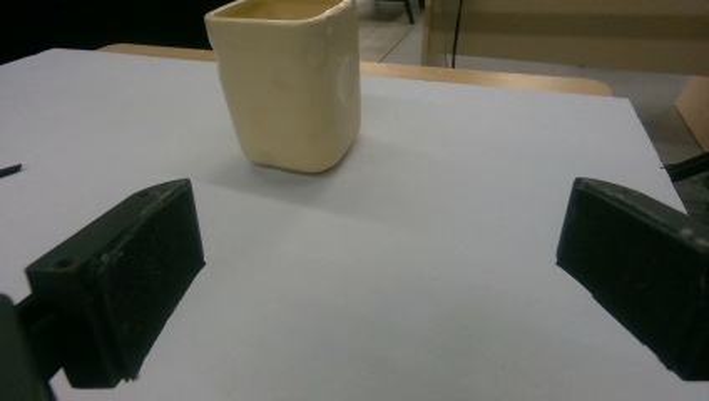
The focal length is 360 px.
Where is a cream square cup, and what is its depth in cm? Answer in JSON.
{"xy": [285, 40], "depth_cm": 21.3}
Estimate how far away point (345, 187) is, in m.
0.268
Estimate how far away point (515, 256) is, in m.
0.208
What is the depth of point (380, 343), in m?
0.173
